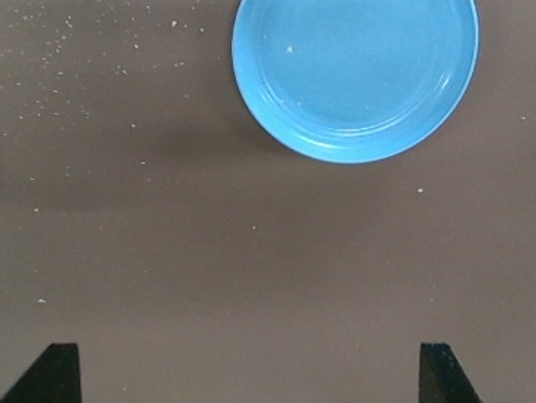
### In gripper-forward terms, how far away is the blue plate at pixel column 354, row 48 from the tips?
About 0.326 m.

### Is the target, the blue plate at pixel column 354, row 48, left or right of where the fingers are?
Right.

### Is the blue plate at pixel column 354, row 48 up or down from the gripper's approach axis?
Up.

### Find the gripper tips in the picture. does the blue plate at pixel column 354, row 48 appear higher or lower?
Higher.

